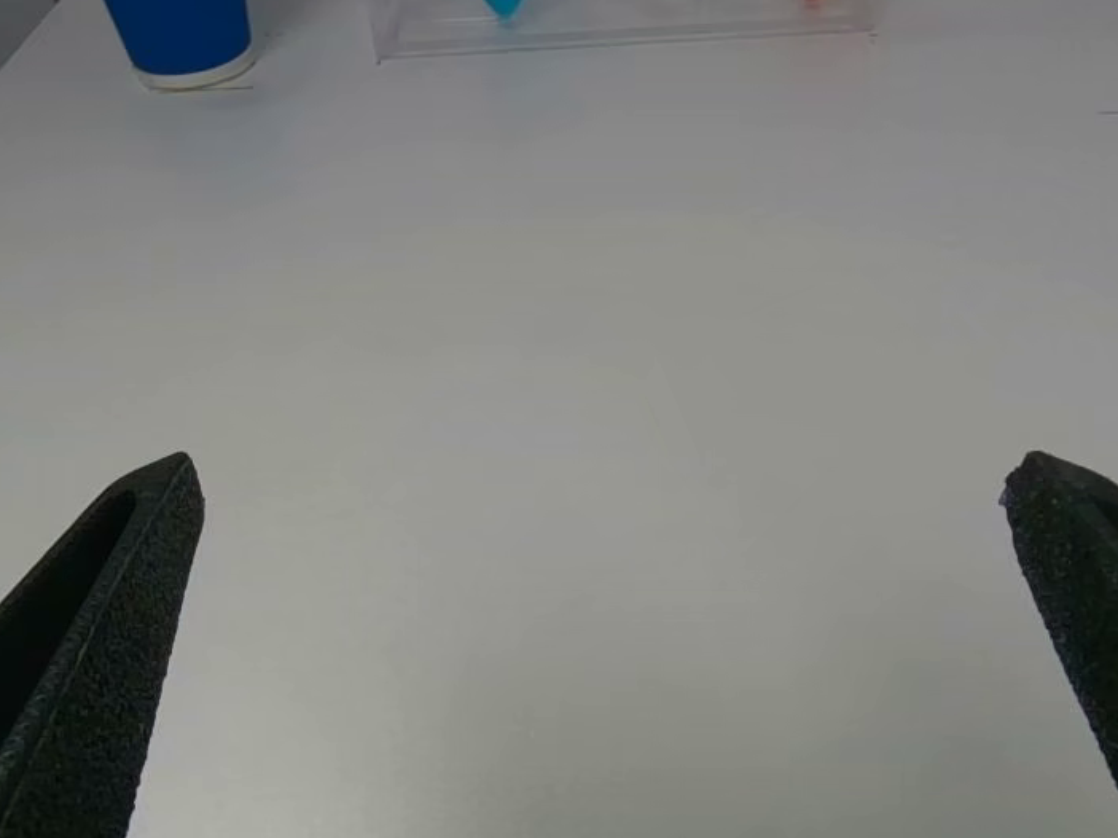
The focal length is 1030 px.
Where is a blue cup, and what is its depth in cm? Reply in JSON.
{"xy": [175, 0], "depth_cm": 46.3}
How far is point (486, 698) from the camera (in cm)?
24.2
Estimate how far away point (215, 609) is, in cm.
26.7
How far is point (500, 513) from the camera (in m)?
0.28
